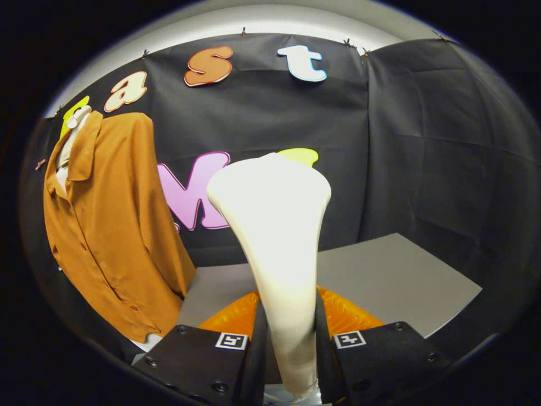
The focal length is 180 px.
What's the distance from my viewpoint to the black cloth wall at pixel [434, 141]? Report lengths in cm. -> The black cloth wall at pixel [434, 141] sits 46.4 cm from the camera.
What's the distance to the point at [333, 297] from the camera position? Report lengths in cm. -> The distance between the lens and the point at [333, 297] is 10.9 cm.
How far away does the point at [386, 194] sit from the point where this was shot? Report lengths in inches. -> Relative to the camera, the point at [386, 194] sits at a depth of 29.5 in.
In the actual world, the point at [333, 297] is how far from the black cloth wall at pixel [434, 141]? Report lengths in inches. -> In the real scene, the point at [333, 297] and the black cloth wall at pixel [434, 141] are separated by 30.4 in, point to point.
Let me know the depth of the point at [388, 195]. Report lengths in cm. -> The point at [388, 195] appears at a camera distance of 74.1 cm.
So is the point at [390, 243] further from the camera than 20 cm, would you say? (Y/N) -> Y
